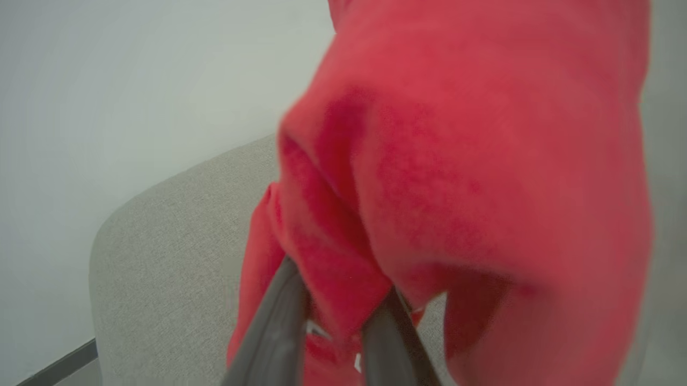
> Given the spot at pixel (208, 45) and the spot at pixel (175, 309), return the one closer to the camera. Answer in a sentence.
I'd say the spot at pixel (175, 309).
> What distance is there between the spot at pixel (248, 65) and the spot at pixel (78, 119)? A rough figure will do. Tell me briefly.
Just about 0.23 metres.
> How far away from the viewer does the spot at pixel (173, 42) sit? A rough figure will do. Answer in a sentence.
The spot at pixel (173, 42) sits about 0.32 metres away.
